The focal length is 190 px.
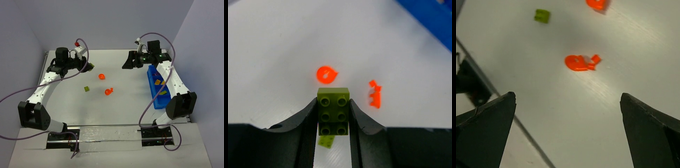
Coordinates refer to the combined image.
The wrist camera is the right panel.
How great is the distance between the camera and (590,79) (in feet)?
1.40

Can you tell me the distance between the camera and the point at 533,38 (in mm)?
516

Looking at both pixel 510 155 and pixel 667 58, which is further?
pixel 510 155

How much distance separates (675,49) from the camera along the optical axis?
1.096 feet

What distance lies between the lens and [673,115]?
340mm

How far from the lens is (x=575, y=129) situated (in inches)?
17.77

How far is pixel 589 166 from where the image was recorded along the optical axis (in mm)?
434

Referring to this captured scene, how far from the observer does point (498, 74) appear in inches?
23.45

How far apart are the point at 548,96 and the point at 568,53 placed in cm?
12.2

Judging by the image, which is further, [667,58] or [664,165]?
[667,58]

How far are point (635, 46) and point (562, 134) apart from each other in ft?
0.88

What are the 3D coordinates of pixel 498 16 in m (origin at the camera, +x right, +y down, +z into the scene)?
(-0.219, -0.213, 0.593)

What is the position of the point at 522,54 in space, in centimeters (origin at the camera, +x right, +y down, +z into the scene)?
(-12.9, -8.6, 53.9)

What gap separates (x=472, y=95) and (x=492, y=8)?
29.6 centimetres

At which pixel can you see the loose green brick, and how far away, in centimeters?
(542,16), 47.6 centimeters

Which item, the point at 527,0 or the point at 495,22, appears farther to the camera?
the point at 495,22

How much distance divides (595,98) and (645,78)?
0.12 m

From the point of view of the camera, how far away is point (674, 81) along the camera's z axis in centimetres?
33.6
